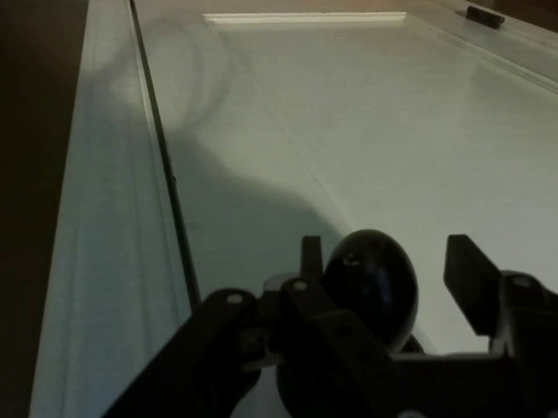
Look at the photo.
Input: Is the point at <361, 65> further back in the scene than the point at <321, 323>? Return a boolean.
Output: True
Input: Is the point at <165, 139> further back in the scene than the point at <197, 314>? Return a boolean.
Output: True
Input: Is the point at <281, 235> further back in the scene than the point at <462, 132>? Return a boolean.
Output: False
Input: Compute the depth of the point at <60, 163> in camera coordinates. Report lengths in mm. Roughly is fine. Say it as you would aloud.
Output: Three hundred fifty-four millimetres
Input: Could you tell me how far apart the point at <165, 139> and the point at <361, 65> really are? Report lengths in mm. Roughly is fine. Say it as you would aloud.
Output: Three hundred sixteen millimetres
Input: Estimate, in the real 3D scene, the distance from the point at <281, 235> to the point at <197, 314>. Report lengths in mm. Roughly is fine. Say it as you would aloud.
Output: One hundred eighty-eight millimetres
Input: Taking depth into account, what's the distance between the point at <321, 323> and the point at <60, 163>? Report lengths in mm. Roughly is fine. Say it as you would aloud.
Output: Three hundred twenty-one millimetres
